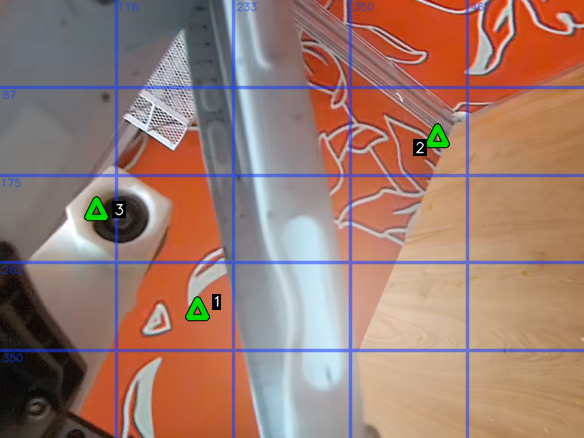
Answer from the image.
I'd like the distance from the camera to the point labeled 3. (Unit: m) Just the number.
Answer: 0.209
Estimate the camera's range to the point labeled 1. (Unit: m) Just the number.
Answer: 0.720
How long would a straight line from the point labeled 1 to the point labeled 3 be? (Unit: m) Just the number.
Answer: 0.526
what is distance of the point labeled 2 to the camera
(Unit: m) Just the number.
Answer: 0.849
